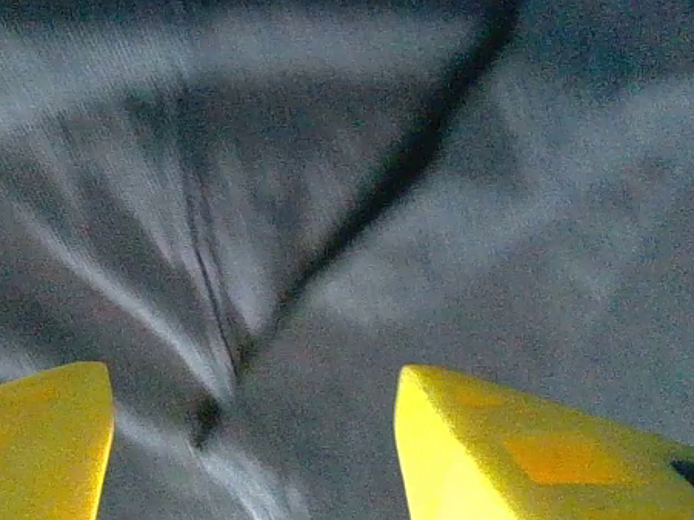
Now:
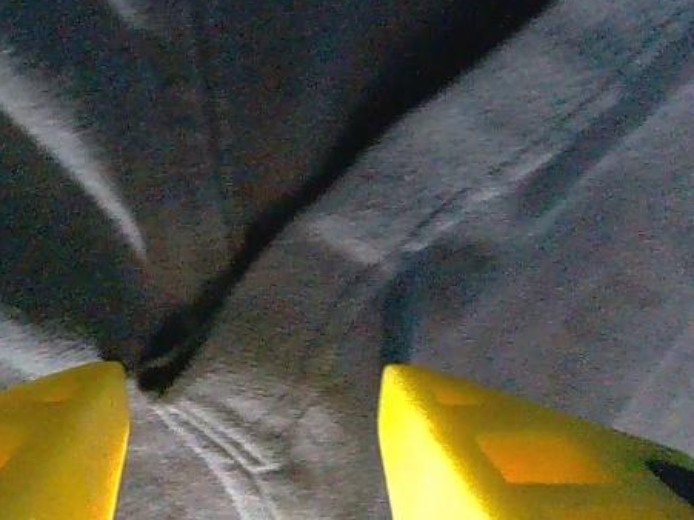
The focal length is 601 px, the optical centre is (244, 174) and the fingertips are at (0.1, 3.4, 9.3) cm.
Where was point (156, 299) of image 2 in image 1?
[193, 385]
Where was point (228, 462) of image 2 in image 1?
[253, 498]
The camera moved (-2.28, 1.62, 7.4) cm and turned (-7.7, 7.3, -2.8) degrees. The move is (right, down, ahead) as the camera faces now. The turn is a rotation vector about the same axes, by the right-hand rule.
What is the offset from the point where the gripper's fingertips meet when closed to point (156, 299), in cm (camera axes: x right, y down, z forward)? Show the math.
Match in image 1: (193, 385)
Lens distortion: small
With the camera's turn undone = (193, 385) rotated by (7.7, -7.3, 2.8) degrees = (110, 296)
Disparity in x = 110 - 156 = -46 px
Pixels from centre = 110 - 244 = -134 px
Depth = (focal length × move right - pixels from centre × move ahead) / disparity = (601 × (-2.28) - (-134) × 7.4) / (-46) = (-1370.28 - (-991.6)) / (-46) = -378.68 / (-46) = 8.2 cm
Right of the camera = (x - centre x) × depth / focal length = (156 - 244) × 8.2 / 601 = -1.2 cm
Down from the camera = (y - centre y) × depth / focal length = (299 - 174) × 8.2 / 601 = 1.7 cm
From the fingertips = (right, down, depth) - fingertips = (-1.2, 1.7, 8.2) - (0.1, 3.4, 9.3) = (-1.3, -1.7, -1.1) cm
Between the fingers? no
